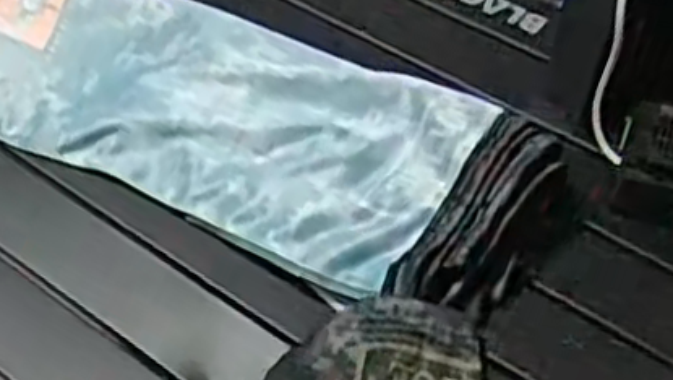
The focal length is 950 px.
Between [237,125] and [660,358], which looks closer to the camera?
[660,358]

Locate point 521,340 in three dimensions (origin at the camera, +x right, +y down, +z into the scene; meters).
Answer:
(0.102, 0.083, 0.534)

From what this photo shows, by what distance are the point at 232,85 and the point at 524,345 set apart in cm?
24.3

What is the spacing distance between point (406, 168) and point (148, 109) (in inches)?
6.60

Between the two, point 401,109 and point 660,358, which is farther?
point 401,109

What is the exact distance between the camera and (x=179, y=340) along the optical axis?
1.738 ft

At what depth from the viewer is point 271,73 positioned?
24.37 inches

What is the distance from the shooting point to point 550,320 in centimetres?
54.3

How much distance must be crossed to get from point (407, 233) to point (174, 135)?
163 millimetres

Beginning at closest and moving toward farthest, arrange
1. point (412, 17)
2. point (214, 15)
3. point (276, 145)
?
point (276, 145)
point (214, 15)
point (412, 17)

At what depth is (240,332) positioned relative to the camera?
533mm

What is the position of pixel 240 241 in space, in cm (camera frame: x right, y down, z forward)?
(-5.6, 3.0, 55.5)

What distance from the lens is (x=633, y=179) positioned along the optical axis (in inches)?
22.97

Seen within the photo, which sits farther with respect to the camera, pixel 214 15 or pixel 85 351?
pixel 214 15

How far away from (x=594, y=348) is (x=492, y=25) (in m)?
0.287

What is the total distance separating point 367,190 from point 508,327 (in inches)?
4.37

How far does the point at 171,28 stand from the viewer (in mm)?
651

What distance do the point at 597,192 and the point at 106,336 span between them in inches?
11.91

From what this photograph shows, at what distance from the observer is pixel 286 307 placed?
0.540 m

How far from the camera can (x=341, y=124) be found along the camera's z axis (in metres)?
0.589

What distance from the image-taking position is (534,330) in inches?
21.16

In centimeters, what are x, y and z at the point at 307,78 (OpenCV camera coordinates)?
(-1.9, -7.1, 61.5)

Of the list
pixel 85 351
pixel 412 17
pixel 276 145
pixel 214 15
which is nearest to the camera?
pixel 85 351
